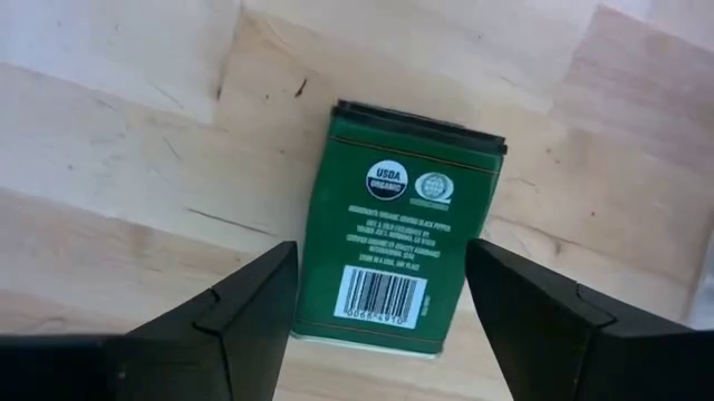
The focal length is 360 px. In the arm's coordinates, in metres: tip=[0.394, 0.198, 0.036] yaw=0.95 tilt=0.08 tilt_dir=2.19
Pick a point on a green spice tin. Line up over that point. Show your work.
Green spice tin: pixel (409, 168)
Spot straight below the gripper: (386, 245)
Gap right in the image ≈ 0.006 m
Gap up in the image ≈ 0.025 m
Image right, in the arm's axes = (cos(yaw), sin(yaw)) = (cos(0.95), sin(0.95)) = (0.582, 0.813)
Image up, in the arm's axes = (-sin(yaw), cos(yaw)) = (-0.813, 0.582)
Move = gap right × image right + gap up × image up = 0.006 × (0.582, 0.813) + 0.025 × (-0.813, 0.582) = (-0.017, 0.019) m
New position = tip + move = (0.394, 0.198) + (-0.017, 0.019) = (0.377, 0.217) m
Length of the move = √((-0.017)² + 0.019²) = 0.025 m
Already lined up (within 0.02 m)? 0.025 ≥ 0.02, so no
